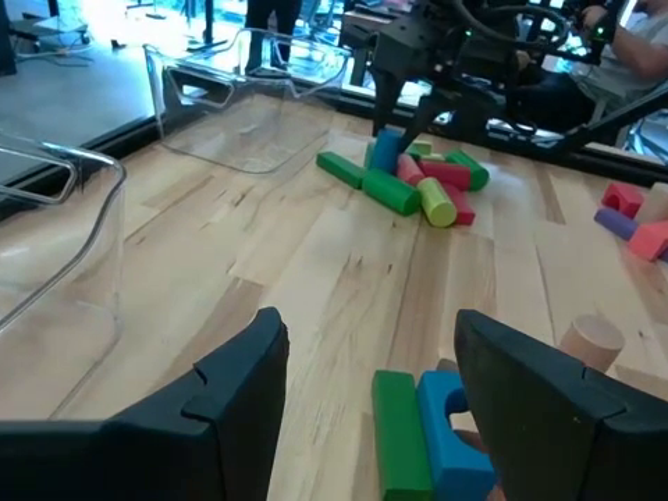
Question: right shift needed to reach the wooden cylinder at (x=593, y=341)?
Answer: yep

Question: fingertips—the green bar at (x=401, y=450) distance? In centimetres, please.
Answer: ~15.2 centimetres

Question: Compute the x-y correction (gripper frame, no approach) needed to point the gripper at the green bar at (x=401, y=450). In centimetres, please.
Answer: right 2.7 centimetres, then down 12.0 centimetres

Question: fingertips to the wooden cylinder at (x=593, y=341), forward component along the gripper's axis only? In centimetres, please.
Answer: ~13.2 centimetres

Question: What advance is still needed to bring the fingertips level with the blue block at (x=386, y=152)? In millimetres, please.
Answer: ~425 millimetres

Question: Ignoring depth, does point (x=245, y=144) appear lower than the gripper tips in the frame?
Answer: nope

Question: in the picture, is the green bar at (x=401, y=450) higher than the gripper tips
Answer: nope

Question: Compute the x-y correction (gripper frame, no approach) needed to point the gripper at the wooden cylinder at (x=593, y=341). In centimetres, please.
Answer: right 14.3 centimetres, then down 8.1 centimetres

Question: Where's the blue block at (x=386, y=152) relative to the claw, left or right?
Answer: right

